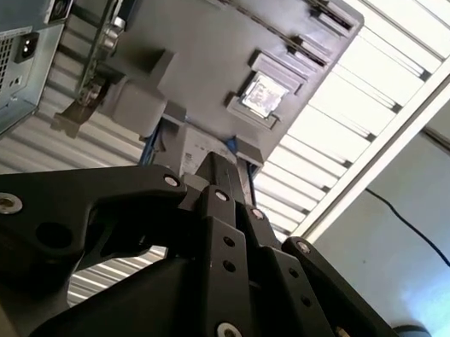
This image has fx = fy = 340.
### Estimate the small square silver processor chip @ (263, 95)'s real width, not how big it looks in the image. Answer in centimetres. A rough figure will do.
Approx. 4 cm

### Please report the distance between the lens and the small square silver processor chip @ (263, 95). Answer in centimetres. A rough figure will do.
Approx. 33 cm

